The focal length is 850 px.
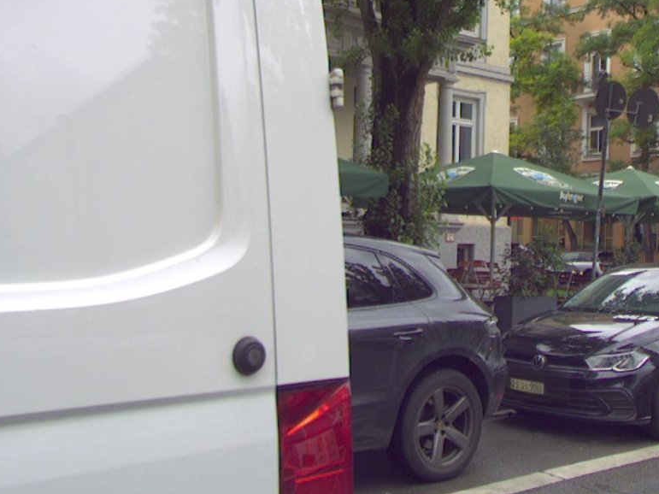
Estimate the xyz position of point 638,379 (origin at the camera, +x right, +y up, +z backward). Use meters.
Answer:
(2.42, -1.00, -6.44)

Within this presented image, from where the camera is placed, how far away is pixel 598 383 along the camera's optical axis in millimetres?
6476

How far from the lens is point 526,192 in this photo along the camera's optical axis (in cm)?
1233

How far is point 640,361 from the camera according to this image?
6640mm

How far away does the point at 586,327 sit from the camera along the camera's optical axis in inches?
274

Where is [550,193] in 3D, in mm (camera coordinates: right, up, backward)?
(3389, 785, -12684)

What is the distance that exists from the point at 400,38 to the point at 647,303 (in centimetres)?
782

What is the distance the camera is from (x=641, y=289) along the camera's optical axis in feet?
28.6

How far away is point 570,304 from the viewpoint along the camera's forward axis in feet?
26.6

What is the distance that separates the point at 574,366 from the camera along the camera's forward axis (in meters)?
6.73

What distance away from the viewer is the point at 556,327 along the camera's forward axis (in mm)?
7069

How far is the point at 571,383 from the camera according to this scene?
666cm

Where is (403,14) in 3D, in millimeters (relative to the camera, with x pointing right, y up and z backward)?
(132, 388, -1469)
